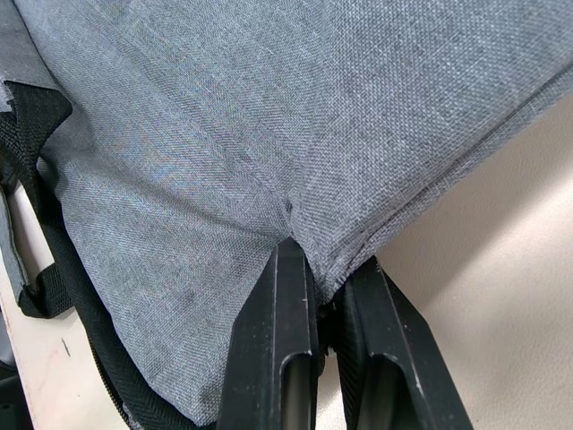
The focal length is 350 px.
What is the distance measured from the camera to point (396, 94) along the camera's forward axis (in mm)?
69

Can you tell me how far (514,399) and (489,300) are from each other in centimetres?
2.4

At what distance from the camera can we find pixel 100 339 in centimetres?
11.3

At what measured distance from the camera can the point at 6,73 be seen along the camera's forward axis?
0.15 meters

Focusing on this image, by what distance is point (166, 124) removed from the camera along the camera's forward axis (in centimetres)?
11.8

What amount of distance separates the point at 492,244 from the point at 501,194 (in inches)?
0.52

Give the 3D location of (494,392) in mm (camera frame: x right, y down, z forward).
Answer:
(53, 46, 89)

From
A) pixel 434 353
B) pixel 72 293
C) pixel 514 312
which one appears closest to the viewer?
pixel 434 353

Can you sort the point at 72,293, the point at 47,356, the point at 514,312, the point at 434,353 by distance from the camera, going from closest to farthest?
the point at 434,353 → the point at 514,312 → the point at 72,293 → the point at 47,356

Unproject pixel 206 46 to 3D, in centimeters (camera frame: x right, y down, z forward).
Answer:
(-2.6, -5.3, 11.1)

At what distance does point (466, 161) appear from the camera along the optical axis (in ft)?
0.22

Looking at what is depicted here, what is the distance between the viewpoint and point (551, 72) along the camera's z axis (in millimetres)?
62

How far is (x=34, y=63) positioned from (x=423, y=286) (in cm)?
19.7

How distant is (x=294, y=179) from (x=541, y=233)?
6.5 cm

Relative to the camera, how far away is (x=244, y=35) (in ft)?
0.34

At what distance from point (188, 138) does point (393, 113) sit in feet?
0.23

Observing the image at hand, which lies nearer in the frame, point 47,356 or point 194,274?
point 194,274

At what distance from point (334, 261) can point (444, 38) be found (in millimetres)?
47

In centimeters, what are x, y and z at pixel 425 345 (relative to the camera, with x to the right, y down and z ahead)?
(2.4, 2.3, 6.0)

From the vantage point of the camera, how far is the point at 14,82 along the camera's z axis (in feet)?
0.47

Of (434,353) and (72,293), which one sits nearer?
(434,353)

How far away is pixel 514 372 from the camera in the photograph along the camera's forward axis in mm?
88

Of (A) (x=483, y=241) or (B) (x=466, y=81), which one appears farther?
(A) (x=483, y=241)
